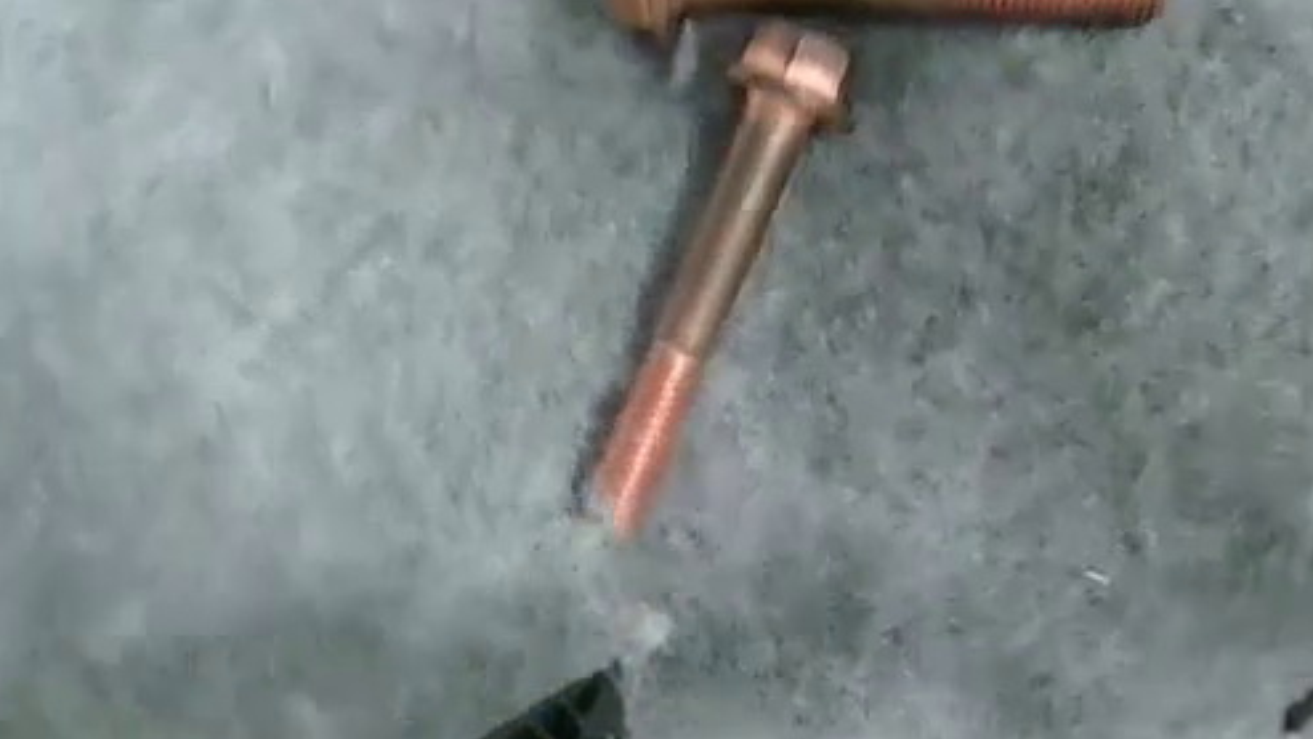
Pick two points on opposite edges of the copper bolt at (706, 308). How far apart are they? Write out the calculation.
Actual size ≈ 7.5 cm
Endpoints: (626, 535), (804, 32)
Size in the image = √((804 - 626)² + (535 - 32)²) = 534 px
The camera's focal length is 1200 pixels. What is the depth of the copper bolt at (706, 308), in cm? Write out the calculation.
Depth = focal length × actual size / size in the image = 1200 × 7.5 / 534 = 16.9 cm
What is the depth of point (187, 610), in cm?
19.9
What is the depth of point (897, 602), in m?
0.179
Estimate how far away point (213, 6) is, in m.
0.188
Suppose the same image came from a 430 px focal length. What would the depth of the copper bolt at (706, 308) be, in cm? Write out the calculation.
Depth = focal length × actual size / size in the image = 430 × 7.5 / 534 = 6.0 cm
